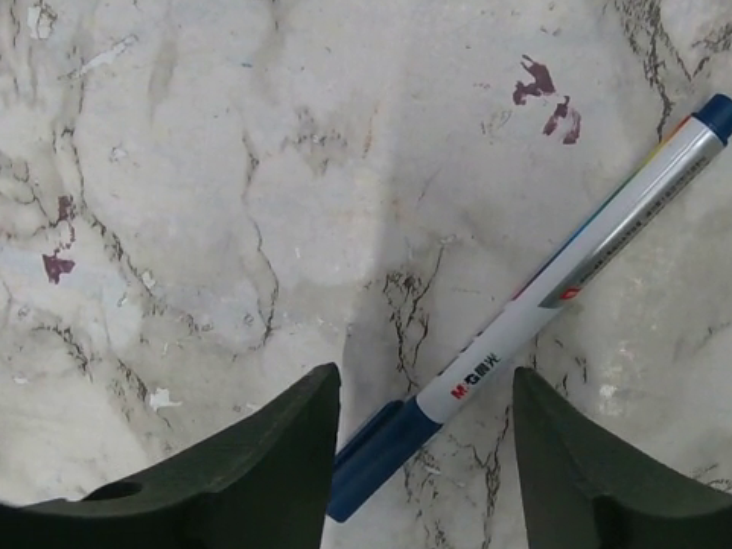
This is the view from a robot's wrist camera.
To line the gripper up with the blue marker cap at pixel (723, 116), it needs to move 6.6 cm to the right.
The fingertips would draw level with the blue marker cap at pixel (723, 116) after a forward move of 3.4 cm.
